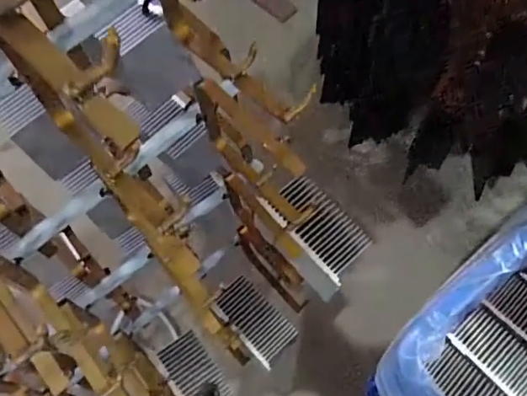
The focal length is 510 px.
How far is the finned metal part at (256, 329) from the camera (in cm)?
56.2
